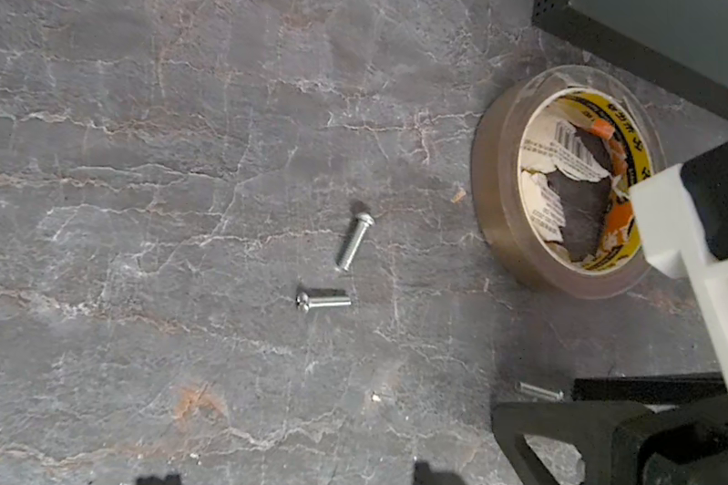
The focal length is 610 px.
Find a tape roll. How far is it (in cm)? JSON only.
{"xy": [575, 96], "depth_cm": 28.5}
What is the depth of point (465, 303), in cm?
26.8
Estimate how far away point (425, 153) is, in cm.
27.2
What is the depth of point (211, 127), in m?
0.239
